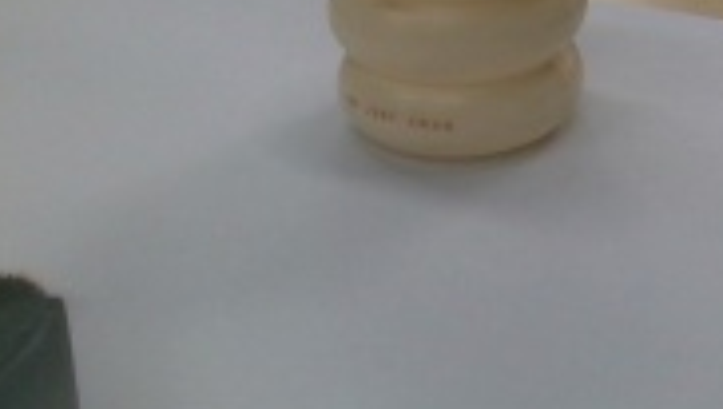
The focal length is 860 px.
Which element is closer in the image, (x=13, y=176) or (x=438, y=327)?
(x=438, y=327)

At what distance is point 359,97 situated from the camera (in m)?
0.350

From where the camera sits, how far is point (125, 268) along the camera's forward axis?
0.309 meters

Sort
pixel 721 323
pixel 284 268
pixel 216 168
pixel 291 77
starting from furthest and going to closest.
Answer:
pixel 291 77 → pixel 216 168 → pixel 284 268 → pixel 721 323

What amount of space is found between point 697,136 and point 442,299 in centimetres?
14.5

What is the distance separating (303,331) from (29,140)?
0.199m

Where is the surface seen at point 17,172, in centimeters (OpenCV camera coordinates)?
(-14.5, -1.3, 37.6)

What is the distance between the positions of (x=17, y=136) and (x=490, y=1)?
22.7 cm

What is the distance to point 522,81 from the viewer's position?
0.331 m

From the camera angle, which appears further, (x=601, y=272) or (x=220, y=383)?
(x=601, y=272)

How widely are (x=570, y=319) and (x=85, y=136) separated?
242 mm

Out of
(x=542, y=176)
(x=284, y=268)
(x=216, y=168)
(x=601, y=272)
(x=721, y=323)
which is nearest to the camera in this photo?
(x=721, y=323)

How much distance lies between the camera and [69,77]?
461 millimetres

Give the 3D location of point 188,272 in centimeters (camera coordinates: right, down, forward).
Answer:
(-5.9, 2.4, 30.3)

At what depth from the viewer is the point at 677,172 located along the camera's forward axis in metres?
0.327

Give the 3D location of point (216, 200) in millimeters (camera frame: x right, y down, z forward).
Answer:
(-56, -1, 342)

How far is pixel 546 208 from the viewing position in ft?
1.032

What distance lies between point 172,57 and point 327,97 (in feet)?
0.346

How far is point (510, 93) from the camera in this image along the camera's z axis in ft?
1.085

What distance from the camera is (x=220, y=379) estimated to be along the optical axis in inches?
10.05

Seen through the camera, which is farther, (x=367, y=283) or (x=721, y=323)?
(x=367, y=283)

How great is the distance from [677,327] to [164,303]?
0.540 ft

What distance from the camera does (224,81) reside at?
0.437 meters
